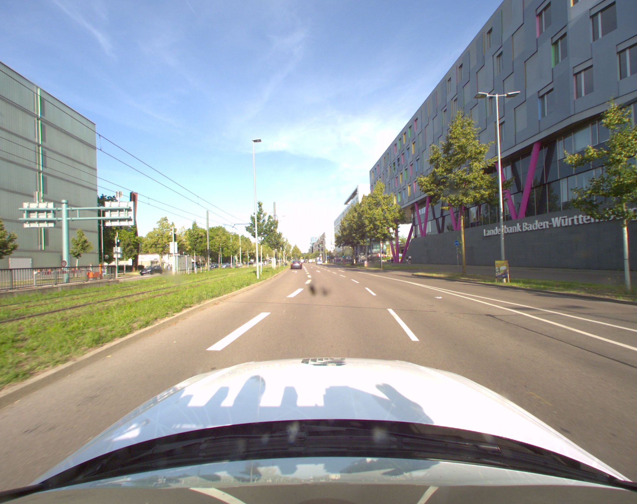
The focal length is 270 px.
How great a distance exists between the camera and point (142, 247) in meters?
56.2

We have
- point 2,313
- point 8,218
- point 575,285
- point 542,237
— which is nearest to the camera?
point 2,313

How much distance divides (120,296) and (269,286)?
263 inches

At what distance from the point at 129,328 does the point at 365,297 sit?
703cm

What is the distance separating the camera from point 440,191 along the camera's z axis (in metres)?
20.2

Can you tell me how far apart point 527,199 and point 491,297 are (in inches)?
918

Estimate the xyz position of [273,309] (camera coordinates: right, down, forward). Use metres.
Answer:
(-1.30, 1.65, 7.79)

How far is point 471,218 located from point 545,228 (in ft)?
43.7

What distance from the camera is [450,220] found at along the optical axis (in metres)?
42.8

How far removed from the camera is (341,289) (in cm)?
1232

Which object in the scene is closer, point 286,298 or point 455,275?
point 286,298

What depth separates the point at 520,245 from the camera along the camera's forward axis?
2718 cm

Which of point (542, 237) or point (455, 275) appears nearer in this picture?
point (455, 275)

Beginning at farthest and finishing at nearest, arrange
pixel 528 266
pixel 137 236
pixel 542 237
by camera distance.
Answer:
1. pixel 137 236
2. pixel 528 266
3. pixel 542 237

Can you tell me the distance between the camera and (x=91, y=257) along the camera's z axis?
150ft

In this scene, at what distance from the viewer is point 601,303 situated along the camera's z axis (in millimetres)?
8023

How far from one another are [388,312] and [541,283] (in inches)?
418

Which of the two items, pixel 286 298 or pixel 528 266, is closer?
pixel 286 298

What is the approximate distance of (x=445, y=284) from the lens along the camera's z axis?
14.6 metres

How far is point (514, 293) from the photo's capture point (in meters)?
10.7

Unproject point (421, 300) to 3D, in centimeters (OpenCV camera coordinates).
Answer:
(342, 160, 883)

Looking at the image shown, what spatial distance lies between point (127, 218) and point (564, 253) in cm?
3942

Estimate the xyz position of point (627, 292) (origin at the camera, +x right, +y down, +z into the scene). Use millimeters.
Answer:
(11051, 1441, 9464)
